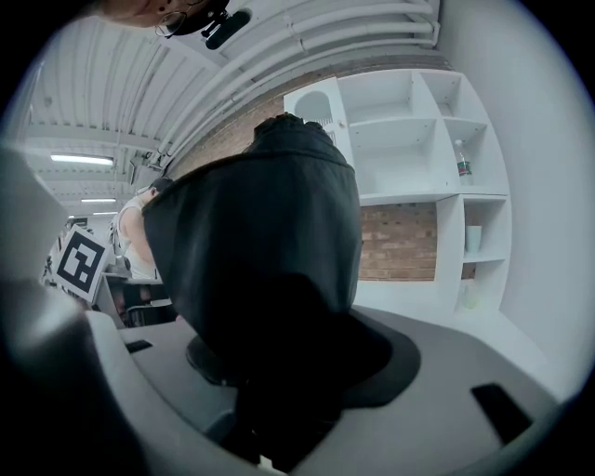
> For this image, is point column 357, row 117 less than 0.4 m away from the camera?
No.
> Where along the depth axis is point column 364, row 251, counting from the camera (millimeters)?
Approximately 787 mm.
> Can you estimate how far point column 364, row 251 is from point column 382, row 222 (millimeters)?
Approximately 195 mm.
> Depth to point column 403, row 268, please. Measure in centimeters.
Approximately 70.0 cm.
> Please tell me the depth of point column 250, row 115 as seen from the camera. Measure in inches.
Approximately 41.8 in.
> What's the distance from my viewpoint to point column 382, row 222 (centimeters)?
Approximately 73.1 cm.
